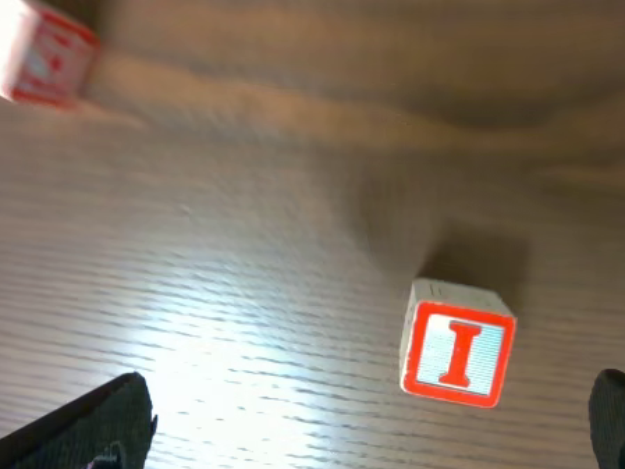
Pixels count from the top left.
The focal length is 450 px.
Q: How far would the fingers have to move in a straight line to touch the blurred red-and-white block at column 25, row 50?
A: 144 millimetres.
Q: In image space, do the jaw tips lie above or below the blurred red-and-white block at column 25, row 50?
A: Below.
